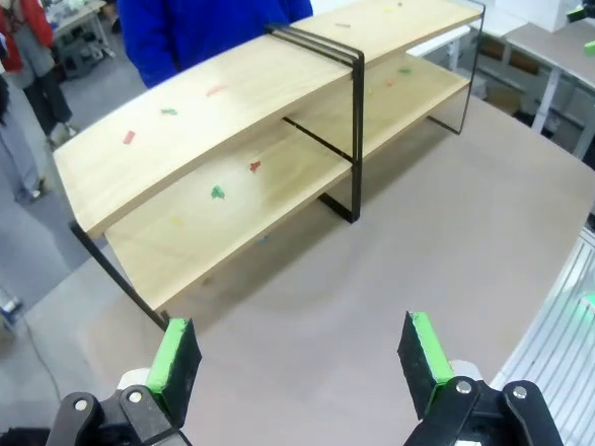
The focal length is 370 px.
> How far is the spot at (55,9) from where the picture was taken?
Approximately 2.477 m
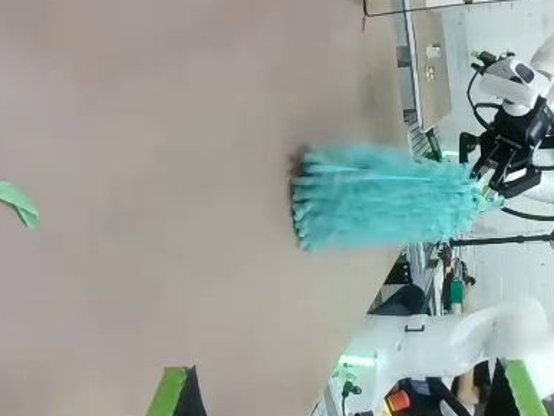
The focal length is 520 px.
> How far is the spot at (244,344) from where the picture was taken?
Approximately 0.370 m
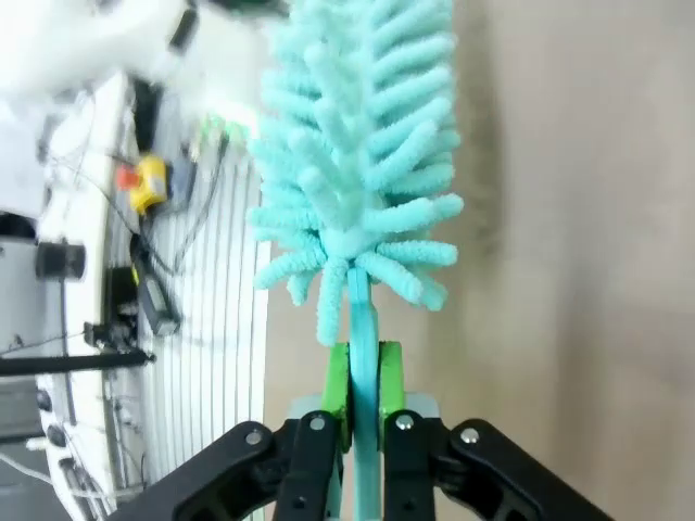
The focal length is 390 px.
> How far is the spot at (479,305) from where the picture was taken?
Approximately 0.233 m
